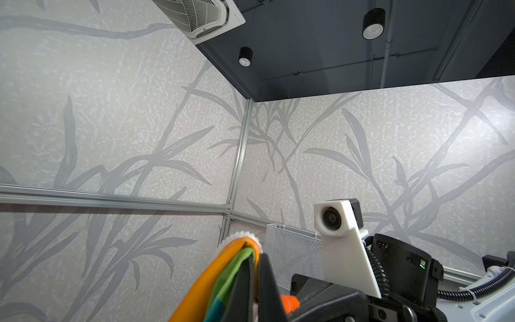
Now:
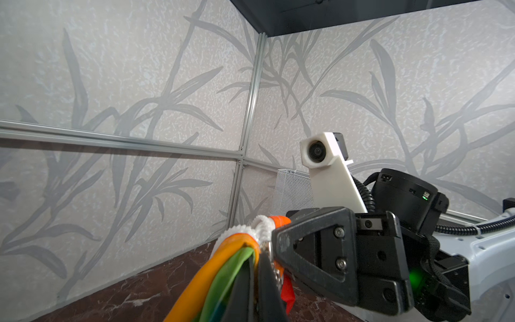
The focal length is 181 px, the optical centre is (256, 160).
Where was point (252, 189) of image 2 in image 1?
hidden
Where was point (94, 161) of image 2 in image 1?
[69, 222]
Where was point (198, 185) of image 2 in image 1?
[182, 244]
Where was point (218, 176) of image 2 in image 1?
[204, 233]
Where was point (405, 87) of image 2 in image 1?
[376, 147]
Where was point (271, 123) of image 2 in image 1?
[258, 176]
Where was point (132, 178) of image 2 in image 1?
[109, 239]
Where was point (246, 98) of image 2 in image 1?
[235, 153]
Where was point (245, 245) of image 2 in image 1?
moved
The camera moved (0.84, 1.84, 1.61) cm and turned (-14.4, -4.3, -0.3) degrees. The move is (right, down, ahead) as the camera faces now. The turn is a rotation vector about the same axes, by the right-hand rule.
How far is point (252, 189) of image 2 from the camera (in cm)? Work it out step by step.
In image 1: hidden, so can't triangulate
Depth by eye ≈ 90.2 cm
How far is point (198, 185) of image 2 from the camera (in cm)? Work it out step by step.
In image 1: (182, 244)
Lens distortion: small
Corrected for the turn = (182, 244) rotated by (14.4, 4.3, 0.3) degrees = (202, 192)
Shift in y = 192 - 185 = 7 px, too small to triangulate
Depth by eye ≈ 75.7 cm
